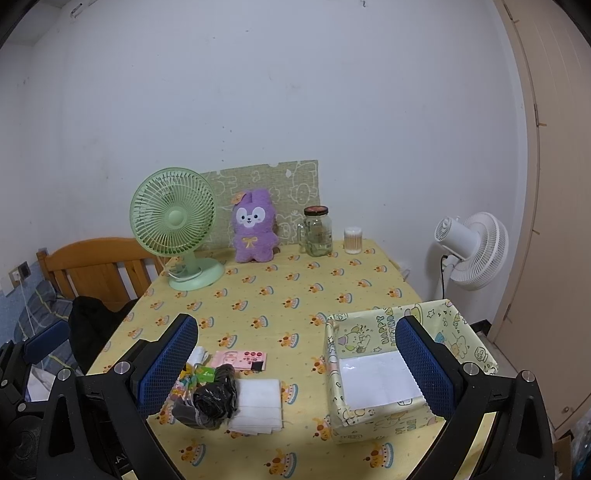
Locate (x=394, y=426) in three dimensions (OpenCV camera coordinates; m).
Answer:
(0.107, 0.199, 0.181)

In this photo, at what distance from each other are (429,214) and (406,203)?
0.116 m

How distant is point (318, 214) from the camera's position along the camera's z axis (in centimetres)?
67.0

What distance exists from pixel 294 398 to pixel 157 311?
0.402 m

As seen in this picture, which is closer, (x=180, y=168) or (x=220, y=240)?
(x=180, y=168)

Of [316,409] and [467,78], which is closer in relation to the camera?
[316,409]

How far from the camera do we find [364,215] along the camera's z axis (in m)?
0.794

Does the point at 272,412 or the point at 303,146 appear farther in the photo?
the point at 303,146

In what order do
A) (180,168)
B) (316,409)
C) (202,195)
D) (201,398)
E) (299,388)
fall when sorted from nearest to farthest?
(201,398)
(316,409)
(299,388)
(180,168)
(202,195)

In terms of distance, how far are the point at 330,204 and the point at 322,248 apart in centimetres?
16.3

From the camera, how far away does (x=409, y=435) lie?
0.642 feet

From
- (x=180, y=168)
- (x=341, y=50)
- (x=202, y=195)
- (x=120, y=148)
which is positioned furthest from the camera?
(x=120, y=148)

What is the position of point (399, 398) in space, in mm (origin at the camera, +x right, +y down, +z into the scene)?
(141, 212, 248)

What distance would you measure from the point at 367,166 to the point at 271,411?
28.52 inches

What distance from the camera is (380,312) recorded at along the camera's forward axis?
11.95 inches

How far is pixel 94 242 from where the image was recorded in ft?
2.408

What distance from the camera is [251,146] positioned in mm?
700

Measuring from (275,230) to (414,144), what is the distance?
0.575m

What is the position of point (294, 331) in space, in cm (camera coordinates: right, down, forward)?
(-0.2, 16.9, 42.2)

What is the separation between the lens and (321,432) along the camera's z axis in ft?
0.747

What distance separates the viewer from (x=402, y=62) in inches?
23.58

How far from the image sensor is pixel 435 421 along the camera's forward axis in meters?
0.197

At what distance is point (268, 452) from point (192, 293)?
0.453 metres
